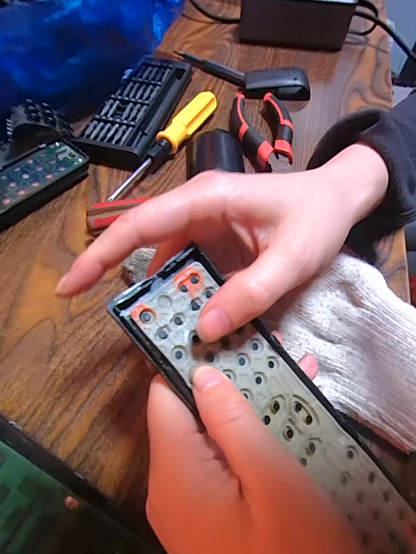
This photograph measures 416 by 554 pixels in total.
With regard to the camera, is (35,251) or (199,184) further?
(35,251)

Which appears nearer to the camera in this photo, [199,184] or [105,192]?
[199,184]

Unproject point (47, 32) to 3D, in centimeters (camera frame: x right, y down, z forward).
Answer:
(-12.5, -19.1, 25.0)

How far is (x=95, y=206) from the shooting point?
8.89 inches

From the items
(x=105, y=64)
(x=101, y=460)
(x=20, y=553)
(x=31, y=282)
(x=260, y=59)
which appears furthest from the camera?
(x=260, y=59)

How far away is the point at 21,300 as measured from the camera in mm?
208

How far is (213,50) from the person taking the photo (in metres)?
0.385

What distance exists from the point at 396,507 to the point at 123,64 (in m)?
0.385

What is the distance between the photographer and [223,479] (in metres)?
0.103

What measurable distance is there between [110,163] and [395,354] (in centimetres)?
25.5

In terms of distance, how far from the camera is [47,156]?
0.857 feet

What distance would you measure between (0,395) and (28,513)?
0.216ft

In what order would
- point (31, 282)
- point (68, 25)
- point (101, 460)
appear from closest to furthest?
point (101, 460), point (31, 282), point (68, 25)

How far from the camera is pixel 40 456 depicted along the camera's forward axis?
0.152 m

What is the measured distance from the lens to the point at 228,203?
0.134 meters

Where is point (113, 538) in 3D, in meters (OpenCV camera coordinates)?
(-0.039, 0.109, 0.133)

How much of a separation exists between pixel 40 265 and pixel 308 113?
290 mm

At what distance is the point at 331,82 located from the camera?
14.06 inches

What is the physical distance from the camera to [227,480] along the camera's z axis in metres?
0.103

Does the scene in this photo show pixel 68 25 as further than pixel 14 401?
Yes

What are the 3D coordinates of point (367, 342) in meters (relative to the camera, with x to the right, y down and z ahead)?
(0.094, 0.039, 0.188)

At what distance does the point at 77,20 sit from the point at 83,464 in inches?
12.54

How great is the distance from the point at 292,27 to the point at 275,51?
0.031 m
